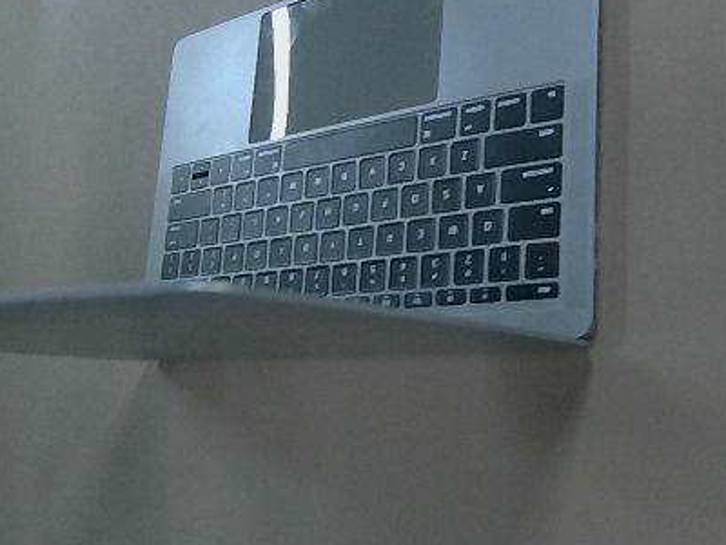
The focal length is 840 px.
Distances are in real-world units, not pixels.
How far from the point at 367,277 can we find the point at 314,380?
65mm

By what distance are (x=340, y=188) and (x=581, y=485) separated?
20.3 cm

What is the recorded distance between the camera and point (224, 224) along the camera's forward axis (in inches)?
19.98

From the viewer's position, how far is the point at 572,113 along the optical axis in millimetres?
373

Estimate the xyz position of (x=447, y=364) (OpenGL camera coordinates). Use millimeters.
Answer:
(40, -44, -397)

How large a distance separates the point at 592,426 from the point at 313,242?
0.608 feet

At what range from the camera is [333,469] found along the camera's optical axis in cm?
42.8

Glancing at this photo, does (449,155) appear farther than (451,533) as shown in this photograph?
Yes

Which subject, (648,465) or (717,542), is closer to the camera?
(717,542)

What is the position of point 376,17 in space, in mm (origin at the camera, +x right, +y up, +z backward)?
(8, 140, -465)

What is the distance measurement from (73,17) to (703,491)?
0.597 meters

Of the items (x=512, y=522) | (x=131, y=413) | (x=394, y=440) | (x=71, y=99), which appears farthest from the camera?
(x=71, y=99)

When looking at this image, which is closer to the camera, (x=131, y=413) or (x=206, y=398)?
(x=206, y=398)

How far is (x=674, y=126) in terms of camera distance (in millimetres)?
350

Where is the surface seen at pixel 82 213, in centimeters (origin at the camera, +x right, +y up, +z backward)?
(-20.1, 4.2, -62.4)

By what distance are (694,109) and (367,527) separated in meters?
0.245

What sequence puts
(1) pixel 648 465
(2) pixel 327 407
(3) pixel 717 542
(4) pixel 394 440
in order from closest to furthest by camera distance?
(3) pixel 717 542 → (1) pixel 648 465 → (4) pixel 394 440 → (2) pixel 327 407

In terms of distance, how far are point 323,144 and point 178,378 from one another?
0.170 m

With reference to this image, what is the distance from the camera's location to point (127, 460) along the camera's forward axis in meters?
0.533

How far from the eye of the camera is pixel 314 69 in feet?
1.599

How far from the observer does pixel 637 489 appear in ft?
1.073

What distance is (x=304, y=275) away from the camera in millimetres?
458

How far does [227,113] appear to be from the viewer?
20.86 inches
